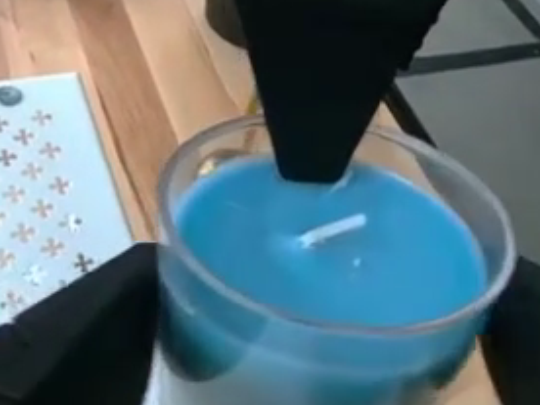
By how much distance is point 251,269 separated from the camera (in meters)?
0.096

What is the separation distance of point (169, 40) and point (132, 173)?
0.448 feet

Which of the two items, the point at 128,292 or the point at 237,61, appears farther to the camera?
the point at 237,61

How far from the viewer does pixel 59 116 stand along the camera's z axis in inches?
9.63

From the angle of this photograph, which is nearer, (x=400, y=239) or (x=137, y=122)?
(x=400, y=239)

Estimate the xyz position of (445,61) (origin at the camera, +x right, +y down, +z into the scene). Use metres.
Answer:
(0.515, -0.417, 1.862)

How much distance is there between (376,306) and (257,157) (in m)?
0.035

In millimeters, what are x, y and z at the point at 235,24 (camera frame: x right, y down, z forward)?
(-28, -143, 503)

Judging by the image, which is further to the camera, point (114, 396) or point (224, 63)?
point (224, 63)

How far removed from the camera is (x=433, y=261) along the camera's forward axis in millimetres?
99

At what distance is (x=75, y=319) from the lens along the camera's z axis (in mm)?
78

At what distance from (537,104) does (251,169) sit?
76.34 inches

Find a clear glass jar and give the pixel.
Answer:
(327, 306)

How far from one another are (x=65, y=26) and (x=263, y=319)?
18.03 inches

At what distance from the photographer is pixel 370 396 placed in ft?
0.279

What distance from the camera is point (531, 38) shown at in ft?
6.709

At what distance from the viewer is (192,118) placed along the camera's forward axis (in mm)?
467

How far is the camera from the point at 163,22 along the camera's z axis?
51.5 centimetres
